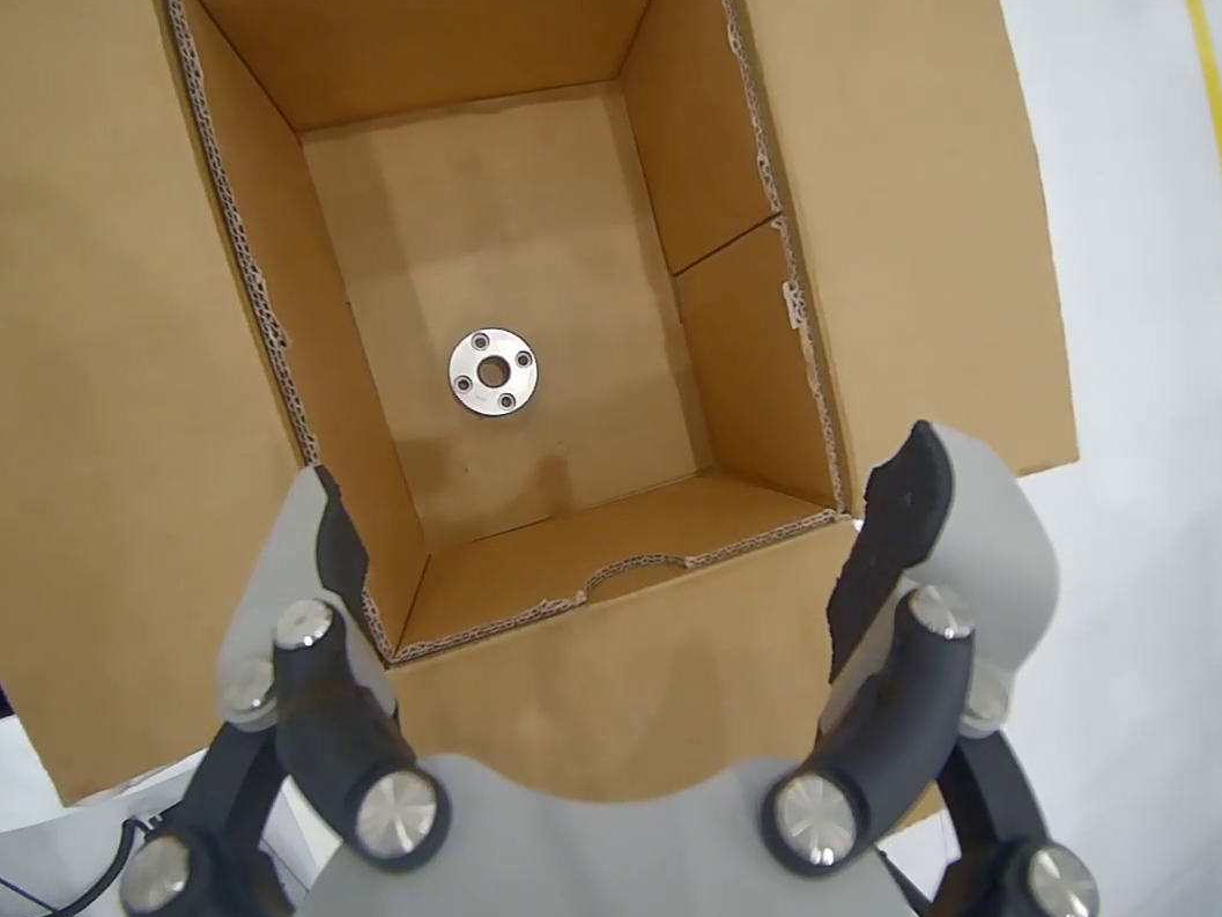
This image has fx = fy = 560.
the round flange seen at (490, 370) how wide
A. 8.2 cm
B. 5.5 cm
Answer:
B.
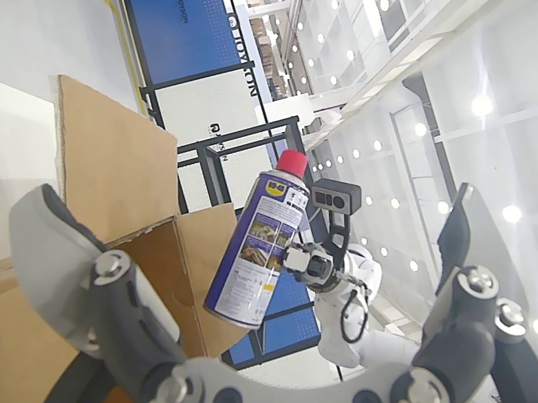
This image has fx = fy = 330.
the spray can how wide
A. 12.7 cm
B. 5.8 cm
Answer:
B.
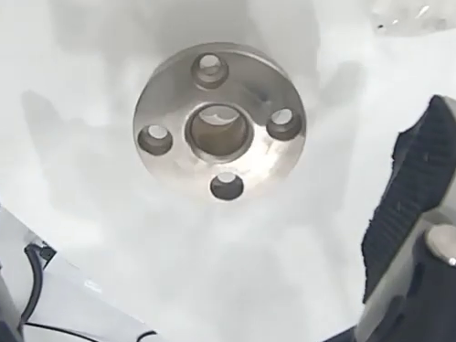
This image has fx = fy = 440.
the round metal flange seen at (220, 125) how wide
A. 24.9 cm
B. 2.5 cm
C. 11.6 cm
D. 5.4 cm
Answer:
D.
